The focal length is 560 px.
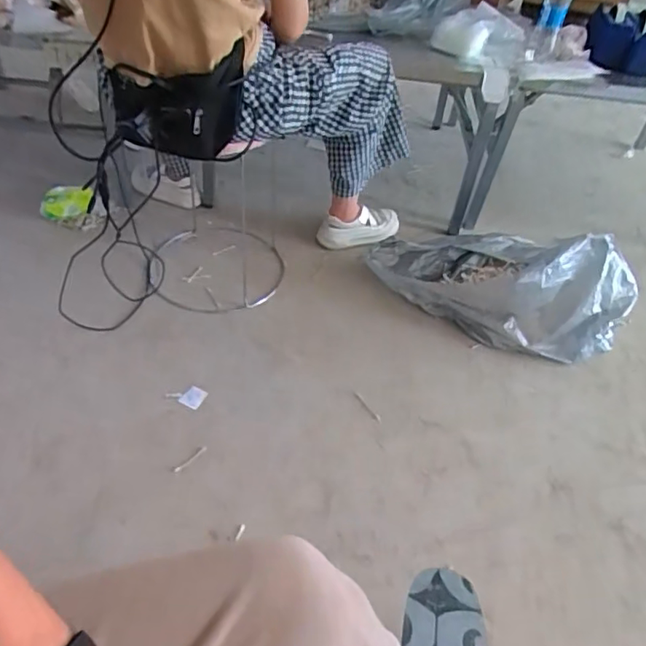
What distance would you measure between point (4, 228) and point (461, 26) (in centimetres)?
131.1

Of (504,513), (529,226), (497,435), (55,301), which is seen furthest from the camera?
(529,226)

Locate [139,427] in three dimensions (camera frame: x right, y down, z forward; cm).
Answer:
(-36.3, 20.7, 108.2)

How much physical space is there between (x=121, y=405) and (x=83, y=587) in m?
0.742

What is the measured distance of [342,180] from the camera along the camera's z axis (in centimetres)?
142.6

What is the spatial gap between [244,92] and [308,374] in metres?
0.576

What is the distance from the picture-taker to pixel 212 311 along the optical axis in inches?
52.68

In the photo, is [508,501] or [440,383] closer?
[508,501]

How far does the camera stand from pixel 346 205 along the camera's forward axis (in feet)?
4.865

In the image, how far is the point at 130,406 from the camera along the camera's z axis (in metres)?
1.107

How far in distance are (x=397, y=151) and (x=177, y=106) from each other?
68.6 centimetres

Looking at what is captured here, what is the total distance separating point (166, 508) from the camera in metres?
0.981

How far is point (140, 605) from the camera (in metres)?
0.391

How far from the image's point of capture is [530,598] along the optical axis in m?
0.928

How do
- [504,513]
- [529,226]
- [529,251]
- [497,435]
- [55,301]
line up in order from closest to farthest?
[504,513], [497,435], [55,301], [529,251], [529,226]

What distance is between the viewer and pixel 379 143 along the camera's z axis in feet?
4.538

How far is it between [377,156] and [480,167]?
12.01 inches

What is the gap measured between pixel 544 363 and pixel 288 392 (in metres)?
0.602

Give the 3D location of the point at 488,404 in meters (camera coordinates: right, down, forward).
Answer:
(0.346, 0.172, 1.196)

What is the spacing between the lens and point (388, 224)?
158.8cm

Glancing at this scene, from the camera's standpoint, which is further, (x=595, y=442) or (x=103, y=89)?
(x=595, y=442)

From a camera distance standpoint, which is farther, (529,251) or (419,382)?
(529,251)

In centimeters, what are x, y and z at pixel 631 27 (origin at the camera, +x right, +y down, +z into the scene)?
(74.4, -71.6, 139.6)
